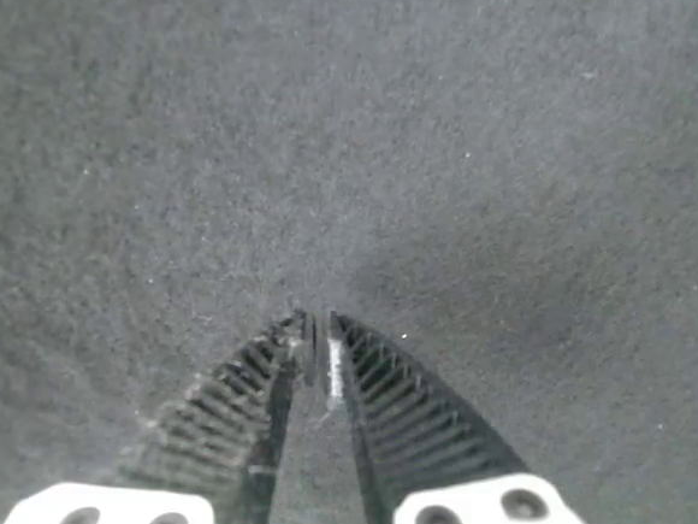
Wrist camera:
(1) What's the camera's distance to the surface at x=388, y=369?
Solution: 11.0 cm.
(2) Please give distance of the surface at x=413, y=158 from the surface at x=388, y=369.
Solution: 4.8 cm.
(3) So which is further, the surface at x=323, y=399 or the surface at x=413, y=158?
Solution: The surface at x=323, y=399.
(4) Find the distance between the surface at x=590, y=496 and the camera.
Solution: 16.4 cm.
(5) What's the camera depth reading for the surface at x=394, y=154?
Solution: 12.5 cm.
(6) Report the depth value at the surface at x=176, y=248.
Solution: 13.4 cm.
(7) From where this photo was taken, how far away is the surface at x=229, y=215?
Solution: 13.1 cm.
